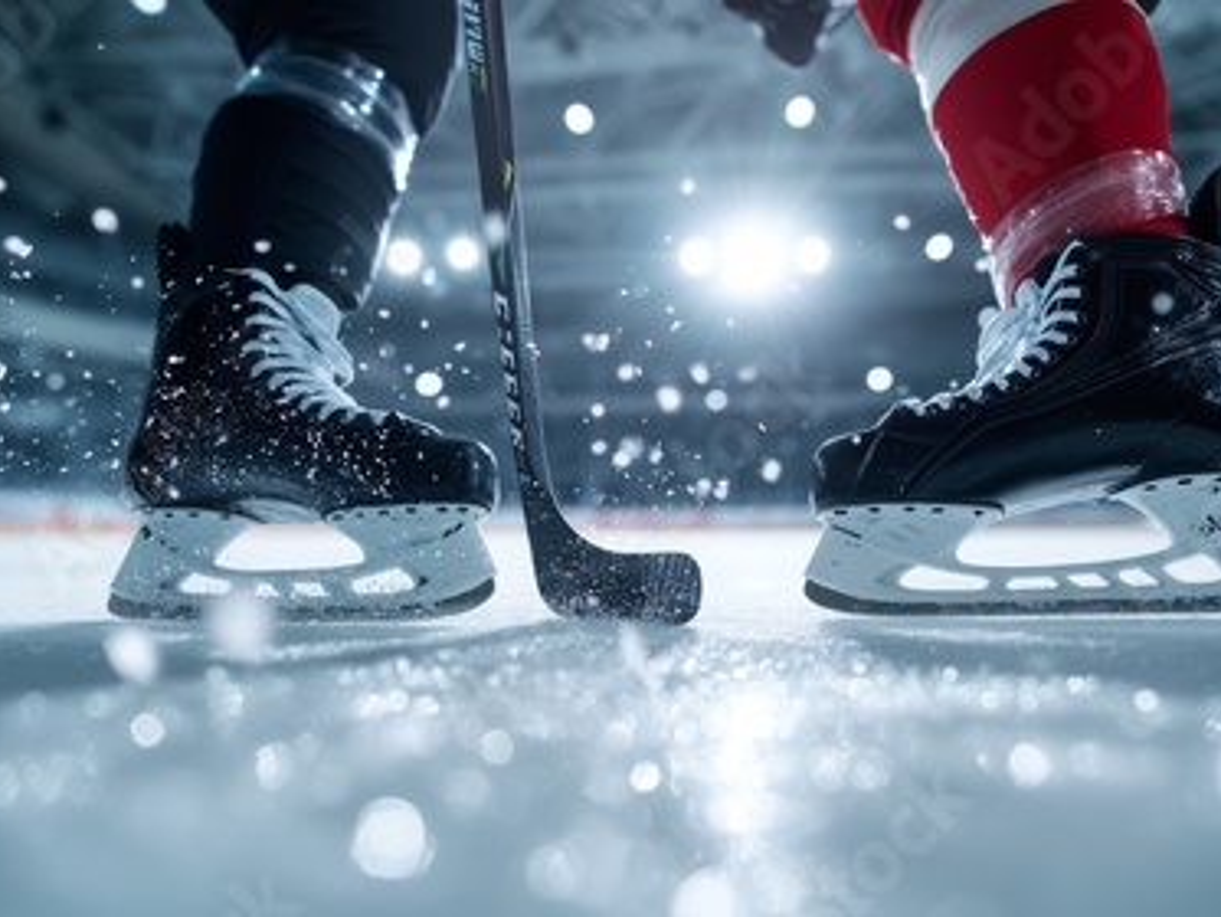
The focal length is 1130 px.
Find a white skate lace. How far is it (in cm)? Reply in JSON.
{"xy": [1019, 335], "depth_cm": 68.2}
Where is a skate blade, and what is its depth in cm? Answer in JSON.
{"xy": [1153, 581], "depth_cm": 65.9}
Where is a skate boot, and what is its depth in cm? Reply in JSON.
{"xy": [1081, 433], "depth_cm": 63.0}
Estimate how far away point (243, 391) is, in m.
0.67
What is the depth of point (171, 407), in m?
0.68
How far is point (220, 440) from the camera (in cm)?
66.8
